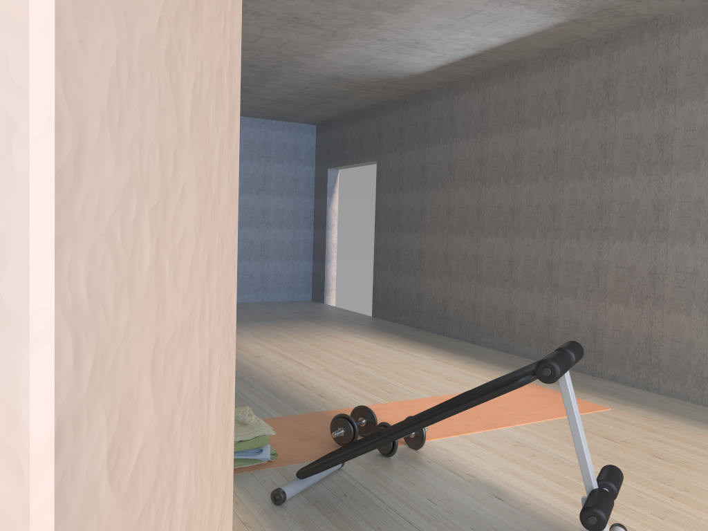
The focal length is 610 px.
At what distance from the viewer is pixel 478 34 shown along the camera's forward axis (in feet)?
16.4

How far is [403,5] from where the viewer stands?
4400 mm

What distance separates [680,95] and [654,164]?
0.51m

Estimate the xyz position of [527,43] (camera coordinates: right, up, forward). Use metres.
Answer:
(1.47, 1.88, 5.19)

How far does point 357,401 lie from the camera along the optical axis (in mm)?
4111

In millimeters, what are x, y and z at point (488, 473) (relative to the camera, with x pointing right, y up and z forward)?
(646, -998, 2945)

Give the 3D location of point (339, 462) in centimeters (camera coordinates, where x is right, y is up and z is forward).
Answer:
(-6, -79, 245)

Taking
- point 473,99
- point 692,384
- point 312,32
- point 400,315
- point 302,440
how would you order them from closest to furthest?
point 302,440
point 692,384
point 312,32
point 473,99
point 400,315

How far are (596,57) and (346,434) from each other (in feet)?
12.3

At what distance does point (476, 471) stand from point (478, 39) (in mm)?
3637

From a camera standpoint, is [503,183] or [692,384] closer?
[692,384]

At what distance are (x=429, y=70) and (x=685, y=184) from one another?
9.11ft

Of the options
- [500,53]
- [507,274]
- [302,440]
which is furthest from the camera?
[507,274]

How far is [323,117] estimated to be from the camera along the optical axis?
8.97 meters

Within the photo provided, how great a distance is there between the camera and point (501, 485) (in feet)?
9.22

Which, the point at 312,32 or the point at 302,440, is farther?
the point at 312,32

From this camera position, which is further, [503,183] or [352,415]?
[503,183]

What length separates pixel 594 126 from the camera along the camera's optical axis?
502 cm

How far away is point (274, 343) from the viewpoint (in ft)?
19.9

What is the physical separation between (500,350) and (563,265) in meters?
1.14

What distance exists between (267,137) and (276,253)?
1756 mm

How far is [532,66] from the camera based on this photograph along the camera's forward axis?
5.63 meters

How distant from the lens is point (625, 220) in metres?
4.78
